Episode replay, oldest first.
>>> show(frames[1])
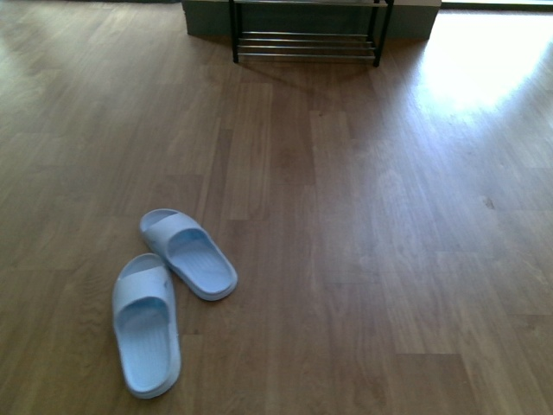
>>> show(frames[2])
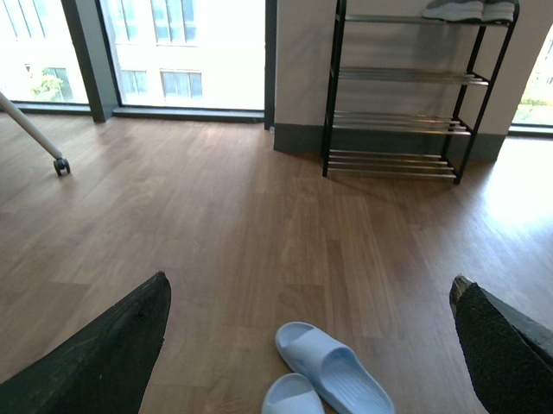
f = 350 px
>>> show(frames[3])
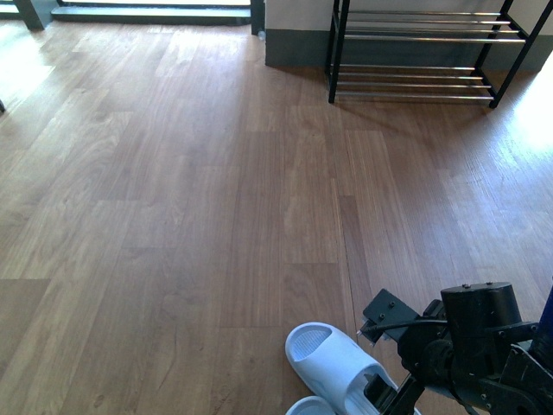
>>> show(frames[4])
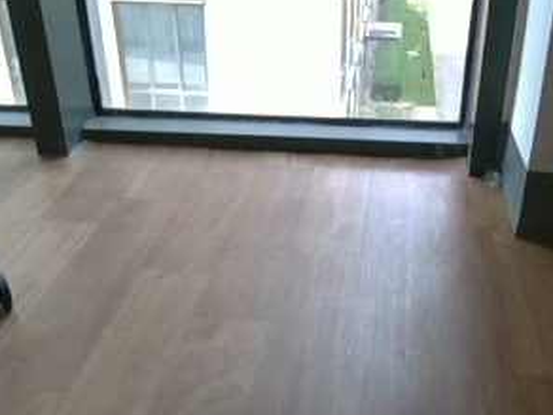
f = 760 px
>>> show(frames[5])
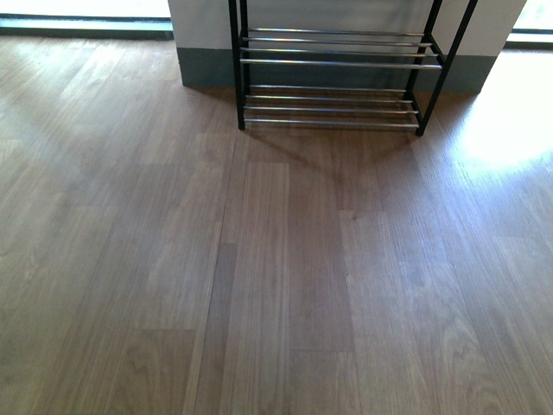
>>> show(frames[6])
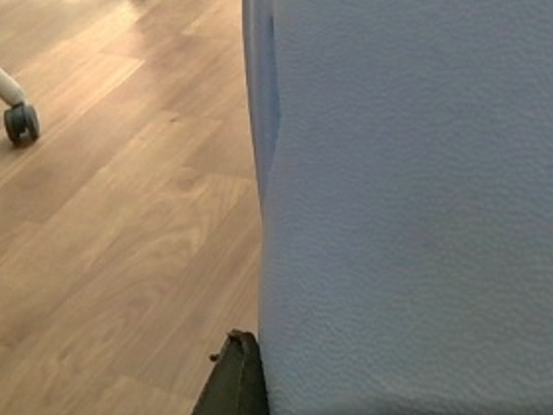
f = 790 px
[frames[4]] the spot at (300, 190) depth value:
1.38 m
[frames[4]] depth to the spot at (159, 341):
0.95 m
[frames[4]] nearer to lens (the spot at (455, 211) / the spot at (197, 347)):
The spot at (197, 347)
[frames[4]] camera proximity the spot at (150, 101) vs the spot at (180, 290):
The spot at (180, 290)
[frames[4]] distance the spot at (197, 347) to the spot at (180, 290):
0.14 m
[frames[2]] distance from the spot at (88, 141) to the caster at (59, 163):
0.32 m
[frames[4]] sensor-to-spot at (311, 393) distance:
0.85 m
